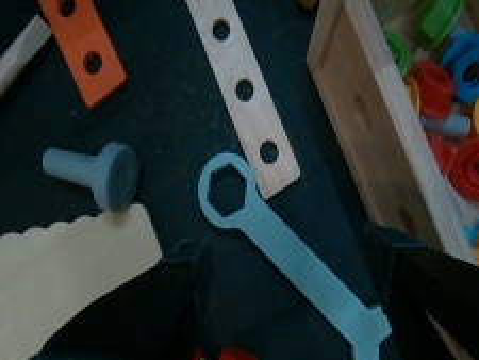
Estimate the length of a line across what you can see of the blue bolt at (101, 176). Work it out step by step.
Actual size ≈ 5.4 cm
Edge pixels: (50, 176), (137, 176)
Size in the image = 137 − 50 = 87 px
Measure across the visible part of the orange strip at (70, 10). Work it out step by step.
Actual size ≈ 3.0 cm
Edge pixels: (48, 21), (91, 1)
Size in the image = √((91 − 48)² + (21 − 1)²) = 47 px
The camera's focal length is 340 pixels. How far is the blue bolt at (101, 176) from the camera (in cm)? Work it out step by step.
Distance from the camera = focal length × actual size ÷ size in the image = 340 × 5.4 ÷ 87 = 21.1 cm
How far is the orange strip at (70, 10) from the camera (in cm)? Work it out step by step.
Distance from the camera = focal length × actual size ÷ size in the image = 340 × 3.0 ÷ 47 = 21.7 cm
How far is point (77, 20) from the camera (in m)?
0.22
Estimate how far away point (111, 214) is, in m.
0.21
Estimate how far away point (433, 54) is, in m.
0.21
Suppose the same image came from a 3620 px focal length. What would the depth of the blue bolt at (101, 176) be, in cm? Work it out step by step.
Distance from the camera = focal length × actual size ÷ size in the image = 3620 × 5.4 ÷ 87 = 224.7 cm
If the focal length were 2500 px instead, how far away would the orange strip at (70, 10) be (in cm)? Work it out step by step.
Distance from the camera = focal length × actual size ÷ size in the image = 2500 × 3.0 ÷ 47 = 159.6 cm
